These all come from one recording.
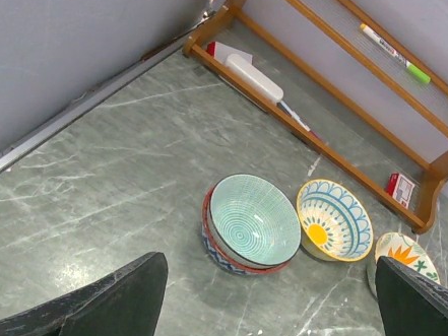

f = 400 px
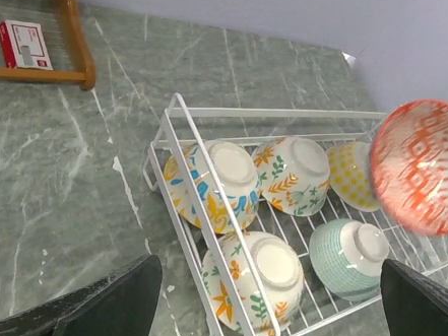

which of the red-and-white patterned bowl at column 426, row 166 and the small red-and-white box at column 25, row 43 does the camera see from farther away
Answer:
The small red-and-white box
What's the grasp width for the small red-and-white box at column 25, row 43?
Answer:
4.6 centimeters
